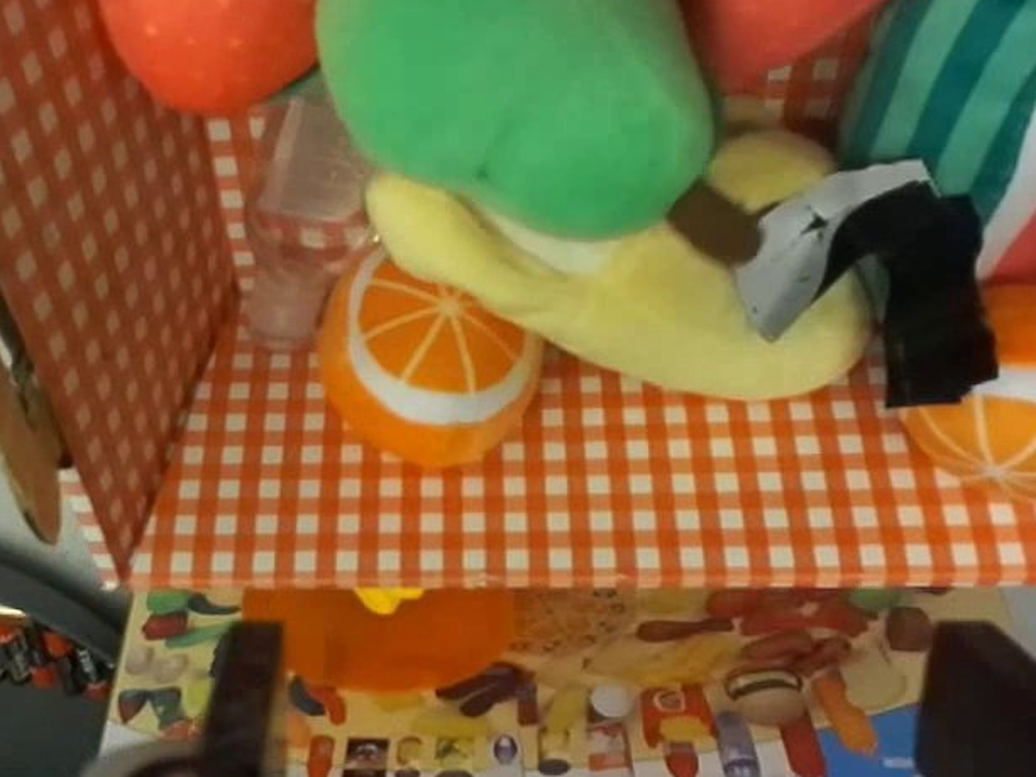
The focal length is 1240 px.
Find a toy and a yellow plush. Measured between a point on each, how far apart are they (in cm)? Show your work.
Toy: at (505, 41), depth ≈ 20.6 cm
Yellow plush: at (640, 303), depth ≈ 27.3 cm
Gap across the image ≈ 5.0 cm
Depth gap = 27.3 - 20.6 = 6.7 cm
Total distance = √(gap across the image² + depth gap²) = √(5.0² + 6.7²) = 8.4 cm
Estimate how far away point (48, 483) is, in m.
0.263
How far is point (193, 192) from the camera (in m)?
0.318
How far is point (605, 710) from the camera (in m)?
0.350
